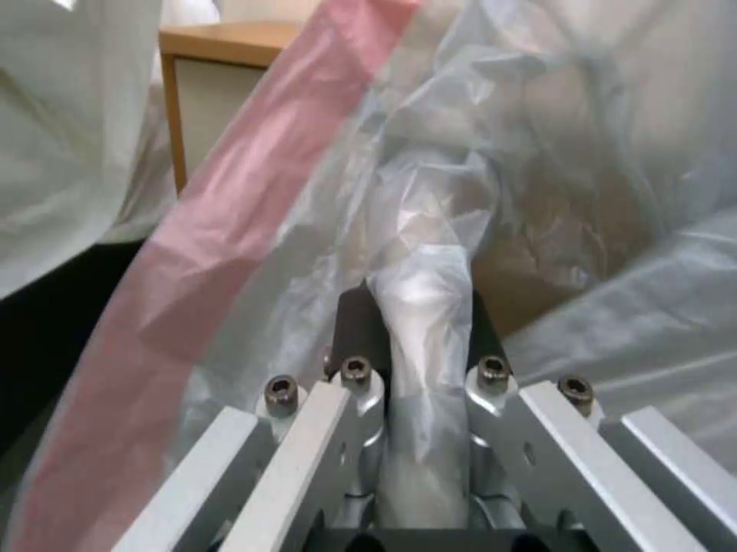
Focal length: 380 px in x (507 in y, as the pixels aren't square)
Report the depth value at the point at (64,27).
20.9 cm.
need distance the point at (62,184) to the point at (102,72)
I'd say 6.3 cm.
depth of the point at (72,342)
That's 37.5 cm.
